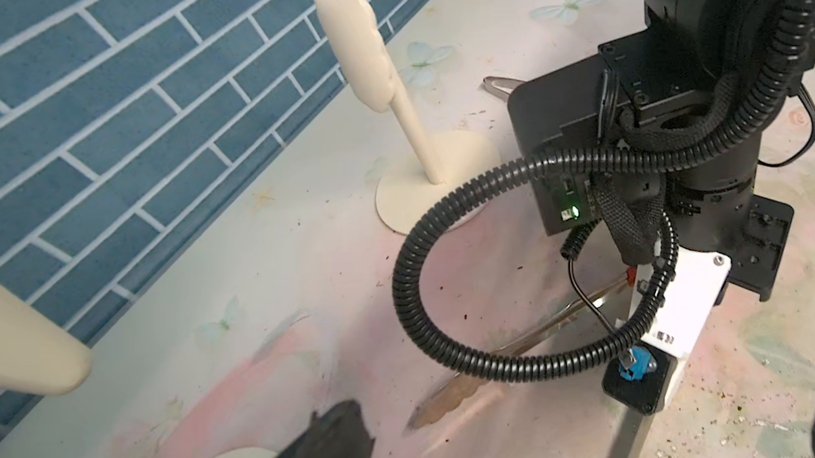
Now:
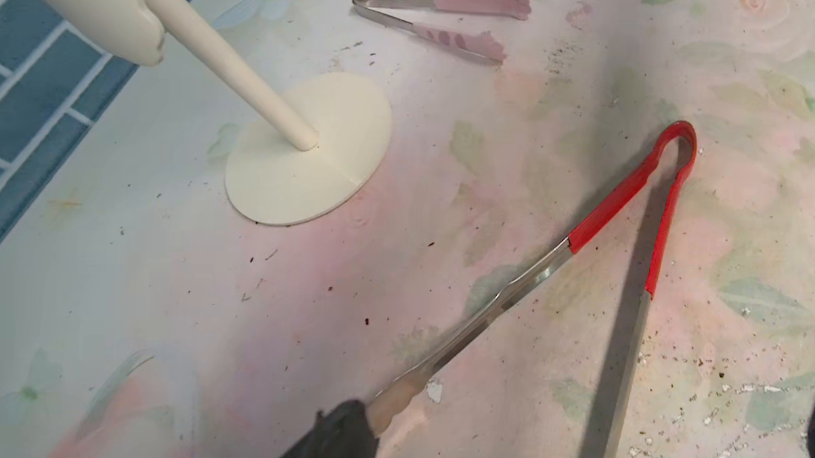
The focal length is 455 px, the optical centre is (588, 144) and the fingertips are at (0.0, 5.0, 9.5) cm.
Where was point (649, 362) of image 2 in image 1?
[680, 387]
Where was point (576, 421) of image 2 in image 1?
[615, 421]
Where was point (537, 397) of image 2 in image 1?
[588, 398]
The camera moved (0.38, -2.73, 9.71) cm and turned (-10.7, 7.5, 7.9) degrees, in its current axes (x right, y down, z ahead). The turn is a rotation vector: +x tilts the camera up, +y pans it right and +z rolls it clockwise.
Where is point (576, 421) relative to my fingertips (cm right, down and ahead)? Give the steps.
Same point in image 1: (615, 421)
Lens distortion: small
Corrected for the turn = (615, 421) rotated by (10.7, -7.5, -7.9) degrees = (585, 313)
Parallax in y = 313 − 421 = -108 px
Pixels from centre = 313 − 144 = 169 px
Depth = (focal length × move down − pixels from centre × move ahead) ÷ parallax = (455 × (-2.73) − 169 × 9.71) ÷ (-108) = (-1242.15 − 1640.99) ÷ (-108) = -2883.14 ÷ (-108) = 26.7 cm
Right of the camera ≈ -0.7 cm
Down from the camera ≈ 15.2 cm
Offset = (right, down, depth) − fingertips = (-0.7, 15.2, 26.7) − (0.0, 5.0, 9.5) = (-0.7, 10.2, 17.2) cm
Is that point where the fingertips would close? no
